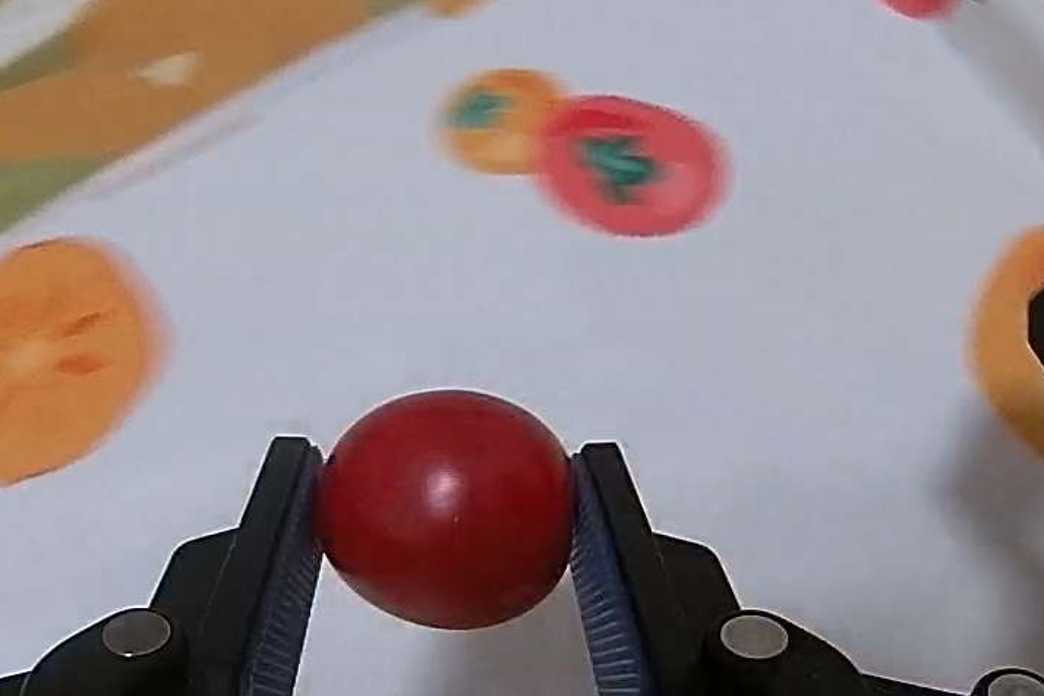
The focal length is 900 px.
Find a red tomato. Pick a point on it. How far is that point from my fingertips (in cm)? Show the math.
Where the fingertips would meet: pixel (443, 472), depth ≈ 13.1 cm
Red tomato: pixel (448, 493), depth ≈ 10.3 cm
Ahead = object depth - fingertip depth = 10.3 - 13.1 = -2.8 cm
Right of the fingertips ≈ 0.1 cm
Down from the fingertips ≈ -0.5 cm
Straight-line distance = √(ahead² + right² + down²) = √((-2.8)² + 0.1² + (-0.5)²) = 2.8 cm
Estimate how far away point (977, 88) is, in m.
0.289
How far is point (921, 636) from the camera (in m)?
0.183
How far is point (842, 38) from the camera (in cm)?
31.4
